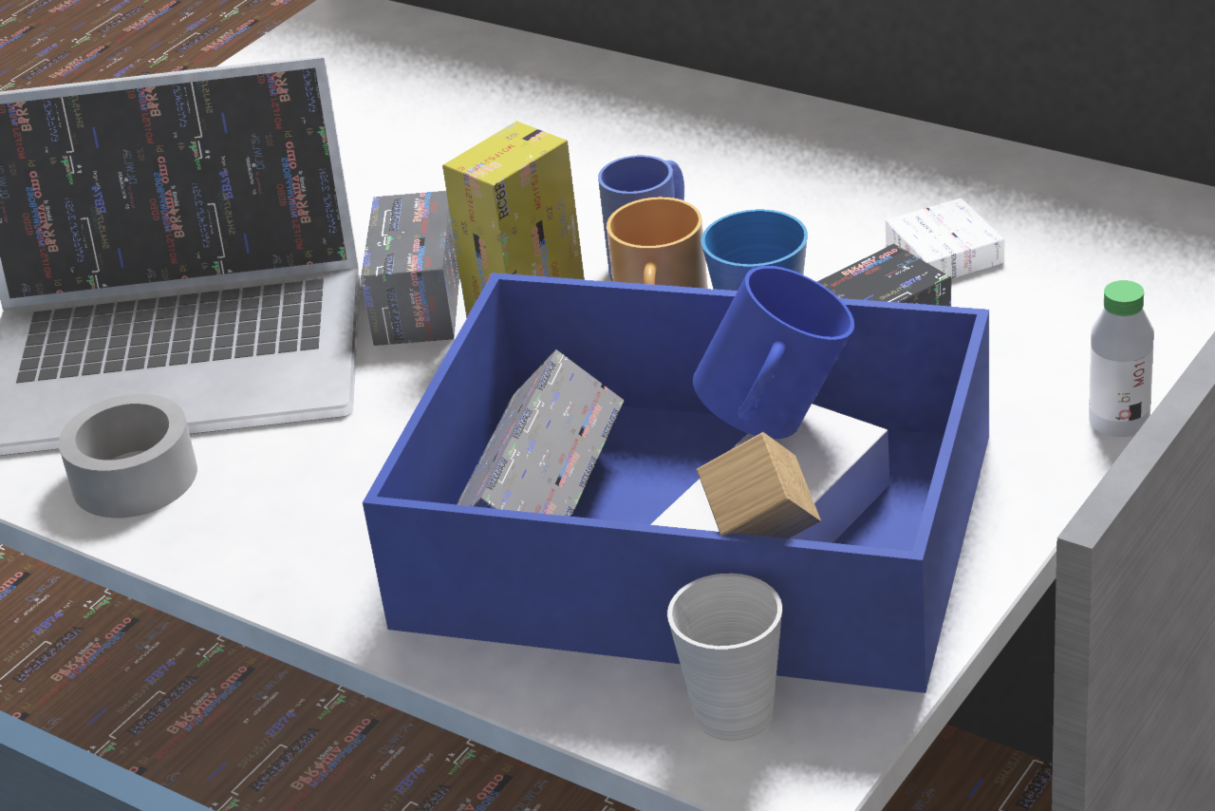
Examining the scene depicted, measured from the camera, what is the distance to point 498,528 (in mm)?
1656

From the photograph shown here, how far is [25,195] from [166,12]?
2460 mm

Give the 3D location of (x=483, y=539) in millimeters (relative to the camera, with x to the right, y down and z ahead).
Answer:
(-87, 95, 1666)

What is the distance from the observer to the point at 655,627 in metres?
1.671

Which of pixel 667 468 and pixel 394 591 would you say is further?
pixel 667 468

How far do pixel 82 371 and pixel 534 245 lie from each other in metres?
0.410

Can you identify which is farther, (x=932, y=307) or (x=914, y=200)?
(x=914, y=200)

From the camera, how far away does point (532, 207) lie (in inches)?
77.81

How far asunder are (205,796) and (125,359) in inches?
33.89

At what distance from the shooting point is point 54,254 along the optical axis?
212.1 cm

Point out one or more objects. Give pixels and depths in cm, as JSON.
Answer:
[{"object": "box", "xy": [545, 443], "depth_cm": 178.2}]

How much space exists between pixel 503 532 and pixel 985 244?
1.974 feet

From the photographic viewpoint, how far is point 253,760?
2.797m

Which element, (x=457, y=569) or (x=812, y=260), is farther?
(x=812, y=260)

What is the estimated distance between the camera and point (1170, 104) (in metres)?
2.110

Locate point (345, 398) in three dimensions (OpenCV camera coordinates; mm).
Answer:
(-218, -6, 1973)

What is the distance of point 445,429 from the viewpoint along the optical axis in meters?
1.808

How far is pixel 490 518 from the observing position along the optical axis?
1.652m
